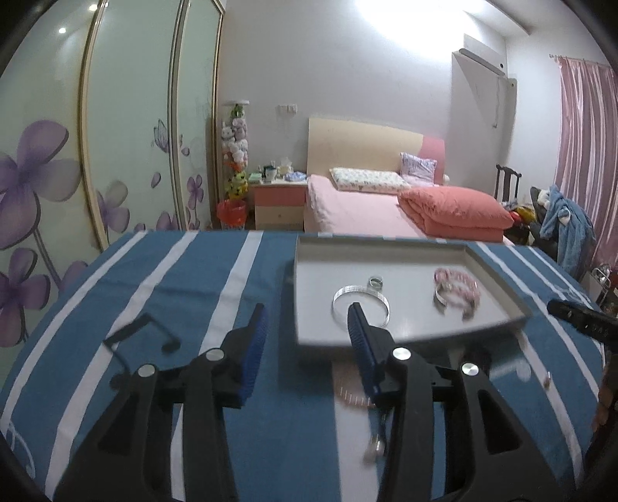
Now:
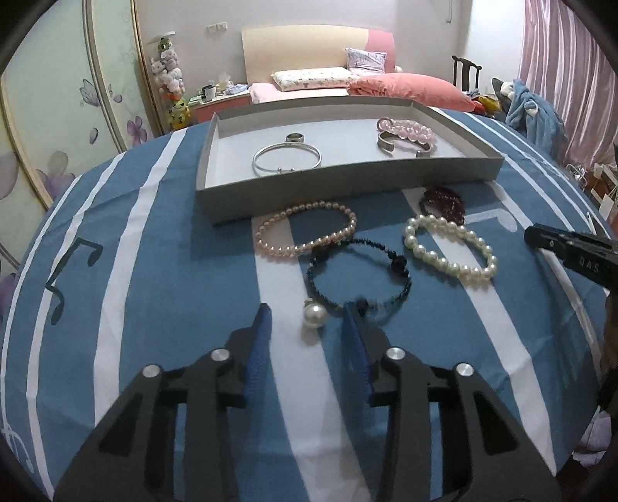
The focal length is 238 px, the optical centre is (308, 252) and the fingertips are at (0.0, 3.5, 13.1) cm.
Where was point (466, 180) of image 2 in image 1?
[498, 334]
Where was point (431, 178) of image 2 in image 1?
[471, 339]
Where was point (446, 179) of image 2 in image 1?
[482, 337]
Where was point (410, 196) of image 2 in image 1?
[452, 356]
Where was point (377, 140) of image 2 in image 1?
[434, 294]
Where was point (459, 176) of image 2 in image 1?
[493, 333]
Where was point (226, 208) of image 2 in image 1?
[316, 356]
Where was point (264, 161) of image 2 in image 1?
[341, 306]
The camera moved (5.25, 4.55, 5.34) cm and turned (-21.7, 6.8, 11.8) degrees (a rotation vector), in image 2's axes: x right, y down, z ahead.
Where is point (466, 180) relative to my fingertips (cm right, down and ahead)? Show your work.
Same point in image 1: (498, 334)
Lens distortion: too large to triangulate
Estimated depth ≈ 20.5 cm
Right of the camera ≈ 16.8 cm
Down from the camera ≈ -7.7 cm
Offset = (right, down, depth) - fingertips = (16.8, -7.7, 20.5) - (0.0, 3.5, 13.1) = (16.8, -11.2, 7.4) cm
If I closed now, would that point be between the fingertips? no
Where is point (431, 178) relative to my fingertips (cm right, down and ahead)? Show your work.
Same point in image 1: (471, 339)
Lens distortion: too large to triangulate
Estimated depth ≈ 19.2 cm
Right of the camera ≈ 11.4 cm
Down from the camera ≈ -6.9 cm
Offset = (right, down, depth) - fingertips = (11.4, -6.9, 19.2) - (0.0, 3.5, 13.1) = (11.4, -10.4, 6.1) cm
If I closed now, would that point be between the fingertips? no
